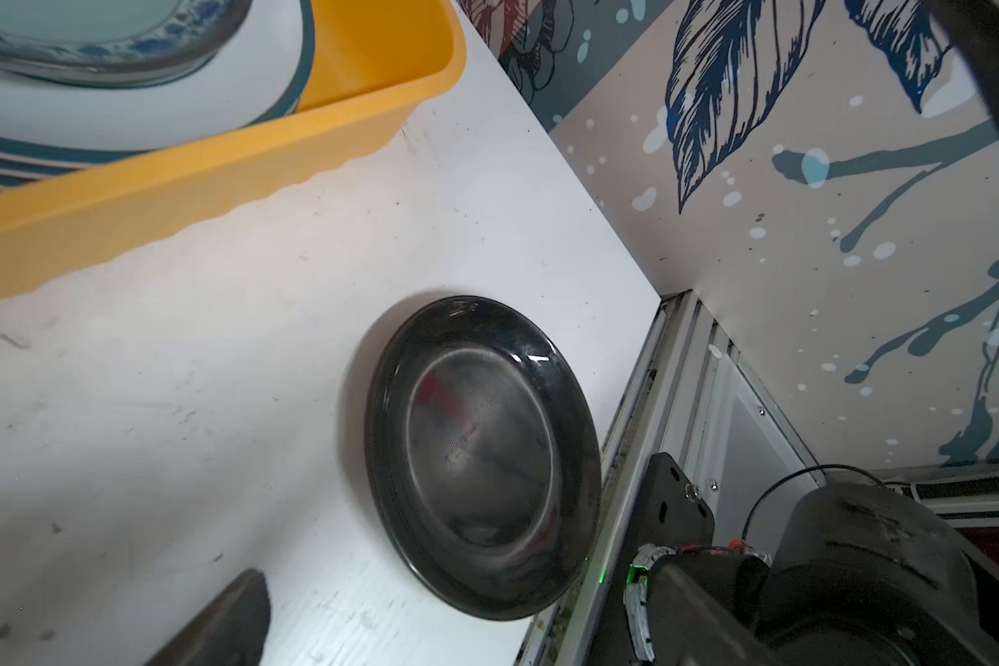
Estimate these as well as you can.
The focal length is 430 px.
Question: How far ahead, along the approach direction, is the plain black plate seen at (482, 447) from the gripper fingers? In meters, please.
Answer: 0.12

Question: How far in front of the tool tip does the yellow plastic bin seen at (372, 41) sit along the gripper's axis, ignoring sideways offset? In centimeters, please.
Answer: 23

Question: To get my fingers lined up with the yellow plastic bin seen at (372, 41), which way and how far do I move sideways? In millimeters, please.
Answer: 48 to the left

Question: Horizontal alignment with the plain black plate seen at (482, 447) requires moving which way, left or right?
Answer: right

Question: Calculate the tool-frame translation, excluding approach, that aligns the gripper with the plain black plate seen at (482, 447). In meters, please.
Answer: 0.01 to the right, 0.06 down

